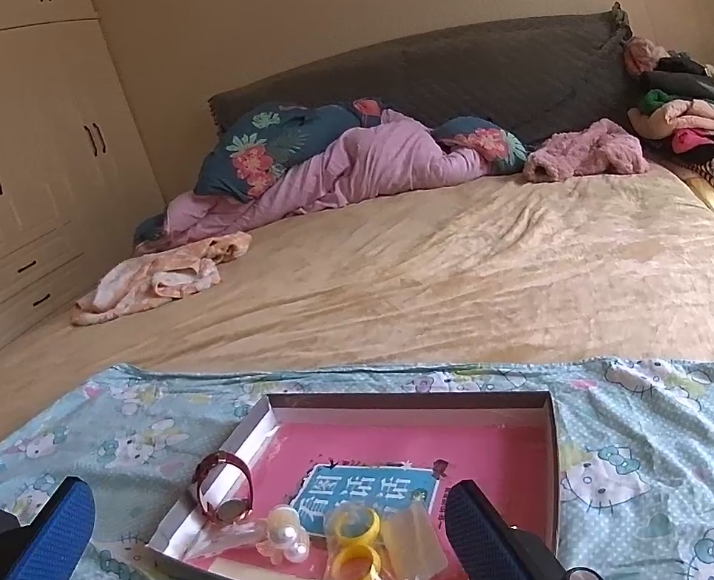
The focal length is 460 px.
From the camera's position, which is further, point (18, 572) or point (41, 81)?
point (41, 81)

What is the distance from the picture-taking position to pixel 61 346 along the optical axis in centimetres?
94.7

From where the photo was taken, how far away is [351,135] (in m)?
1.530

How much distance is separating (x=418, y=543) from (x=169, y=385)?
0.472 metres

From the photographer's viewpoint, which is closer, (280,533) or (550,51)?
(280,533)

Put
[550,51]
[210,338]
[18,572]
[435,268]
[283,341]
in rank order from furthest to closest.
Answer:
[550,51], [435,268], [210,338], [283,341], [18,572]

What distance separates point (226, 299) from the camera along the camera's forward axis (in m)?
0.933

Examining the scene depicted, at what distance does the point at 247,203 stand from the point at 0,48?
1.984 meters

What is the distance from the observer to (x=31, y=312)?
1.942 metres

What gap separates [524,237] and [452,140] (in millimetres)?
754

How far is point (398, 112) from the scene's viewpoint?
6.388 ft

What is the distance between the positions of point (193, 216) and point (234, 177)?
0.204 m

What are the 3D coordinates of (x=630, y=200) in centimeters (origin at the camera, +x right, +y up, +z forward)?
(68.8, 24.3, 97.2)

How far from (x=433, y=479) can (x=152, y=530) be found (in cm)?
26.8

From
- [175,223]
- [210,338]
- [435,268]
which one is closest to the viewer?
[210,338]

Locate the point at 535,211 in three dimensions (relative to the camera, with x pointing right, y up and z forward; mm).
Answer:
(429, 197, 1022)

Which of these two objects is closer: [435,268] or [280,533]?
[280,533]

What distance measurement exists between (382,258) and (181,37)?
2335mm

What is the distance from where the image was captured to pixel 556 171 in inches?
49.48

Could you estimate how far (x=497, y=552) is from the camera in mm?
86

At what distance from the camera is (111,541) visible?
1.126 feet

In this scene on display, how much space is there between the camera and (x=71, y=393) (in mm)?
630

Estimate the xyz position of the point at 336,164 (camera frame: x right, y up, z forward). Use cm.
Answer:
(-6.0, 43.4, 153.5)
